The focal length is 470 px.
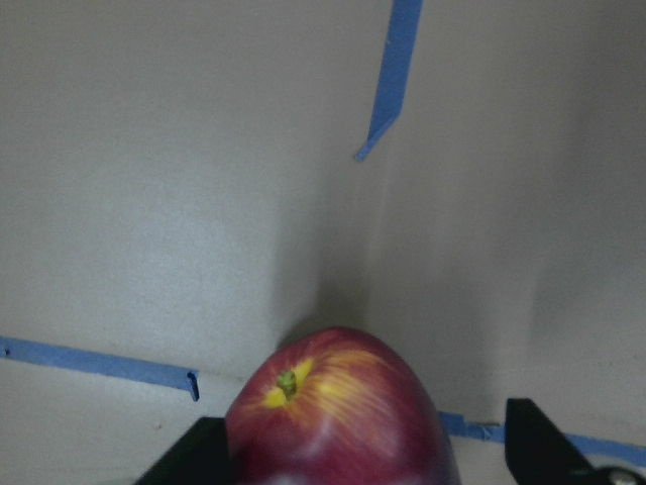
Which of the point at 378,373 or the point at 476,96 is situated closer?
the point at 378,373

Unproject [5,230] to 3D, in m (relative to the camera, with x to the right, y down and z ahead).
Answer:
(-0.126, -0.005, 0.184)

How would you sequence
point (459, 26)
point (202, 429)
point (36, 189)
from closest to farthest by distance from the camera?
1. point (202, 429)
2. point (459, 26)
3. point (36, 189)

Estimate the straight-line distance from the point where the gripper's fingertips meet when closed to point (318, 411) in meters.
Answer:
0.033

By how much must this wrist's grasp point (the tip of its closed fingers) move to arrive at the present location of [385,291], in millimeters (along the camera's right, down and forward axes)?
(11, -39, 21)

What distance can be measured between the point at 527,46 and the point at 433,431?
0.130m

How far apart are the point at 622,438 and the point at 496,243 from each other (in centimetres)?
9.8

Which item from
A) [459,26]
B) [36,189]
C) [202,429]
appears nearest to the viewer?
[202,429]

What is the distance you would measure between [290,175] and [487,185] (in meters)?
0.072

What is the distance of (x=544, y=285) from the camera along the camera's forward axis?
0.582 feet

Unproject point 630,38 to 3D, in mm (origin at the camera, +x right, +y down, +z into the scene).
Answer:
(103, -69, 158)

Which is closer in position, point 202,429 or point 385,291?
point 202,429

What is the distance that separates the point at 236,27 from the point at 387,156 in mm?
69

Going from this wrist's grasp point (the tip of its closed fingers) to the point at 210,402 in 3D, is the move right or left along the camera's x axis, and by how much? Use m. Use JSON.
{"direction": "left", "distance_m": 0.059}

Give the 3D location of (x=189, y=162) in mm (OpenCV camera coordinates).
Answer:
(-51, -30, 175)

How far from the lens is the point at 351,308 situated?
18.3 cm

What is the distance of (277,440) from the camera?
130mm

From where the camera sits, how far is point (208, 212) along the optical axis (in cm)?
17.8

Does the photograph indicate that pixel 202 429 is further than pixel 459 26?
No

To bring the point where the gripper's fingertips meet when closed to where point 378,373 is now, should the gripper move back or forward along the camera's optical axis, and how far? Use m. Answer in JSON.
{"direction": "back", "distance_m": 0.020}

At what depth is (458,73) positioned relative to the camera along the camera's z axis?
0.163 meters

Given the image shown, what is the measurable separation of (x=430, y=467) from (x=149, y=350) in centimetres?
12.0

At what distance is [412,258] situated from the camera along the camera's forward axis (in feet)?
0.583

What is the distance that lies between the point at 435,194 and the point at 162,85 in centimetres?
10.7

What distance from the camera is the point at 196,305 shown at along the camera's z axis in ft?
0.612

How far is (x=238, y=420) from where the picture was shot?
14.3cm

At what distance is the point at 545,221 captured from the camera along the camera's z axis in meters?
0.172
